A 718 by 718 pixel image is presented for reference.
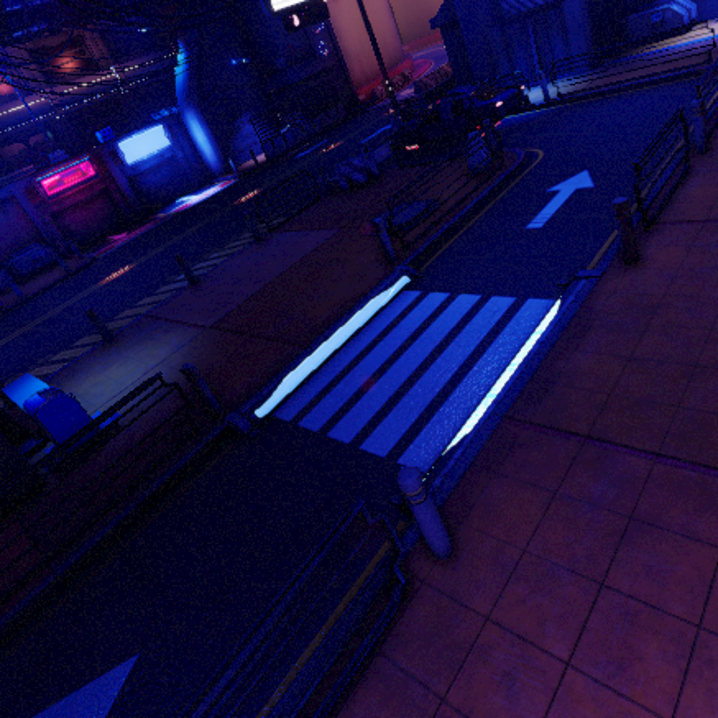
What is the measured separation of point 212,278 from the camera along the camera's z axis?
51.8 ft

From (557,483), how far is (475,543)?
103 cm

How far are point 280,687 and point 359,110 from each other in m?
37.2

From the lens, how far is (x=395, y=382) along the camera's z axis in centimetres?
830

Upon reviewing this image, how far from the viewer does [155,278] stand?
19.2 metres

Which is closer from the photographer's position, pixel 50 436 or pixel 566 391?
pixel 566 391

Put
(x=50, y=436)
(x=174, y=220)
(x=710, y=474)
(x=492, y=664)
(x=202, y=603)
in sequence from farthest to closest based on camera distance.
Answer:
1. (x=174, y=220)
2. (x=50, y=436)
3. (x=202, y=603)
4. (x=710, y=474)
5. (x=492, y=664)

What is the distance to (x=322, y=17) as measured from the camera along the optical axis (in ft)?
65.9

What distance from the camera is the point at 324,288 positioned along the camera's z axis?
468 inches

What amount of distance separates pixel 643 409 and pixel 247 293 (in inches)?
397

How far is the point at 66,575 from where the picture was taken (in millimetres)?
7504

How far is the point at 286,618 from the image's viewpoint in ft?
13.9

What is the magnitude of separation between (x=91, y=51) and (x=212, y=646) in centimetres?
4163

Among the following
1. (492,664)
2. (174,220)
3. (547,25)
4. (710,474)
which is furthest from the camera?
(174,220)

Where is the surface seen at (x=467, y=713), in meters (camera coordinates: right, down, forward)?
(0.81, 2.60, 4.27)

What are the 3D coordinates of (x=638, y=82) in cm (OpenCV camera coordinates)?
(907, -899, 1592)

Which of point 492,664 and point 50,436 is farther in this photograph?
point 50,436

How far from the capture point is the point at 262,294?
13.1m

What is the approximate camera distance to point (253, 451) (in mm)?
8295

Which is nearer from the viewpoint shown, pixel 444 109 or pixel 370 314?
pixel 370 314

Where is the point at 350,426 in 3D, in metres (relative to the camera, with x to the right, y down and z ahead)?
(-0.11, 0.93, 7.85)

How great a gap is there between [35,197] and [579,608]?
33.9 m

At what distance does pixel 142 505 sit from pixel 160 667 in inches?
104
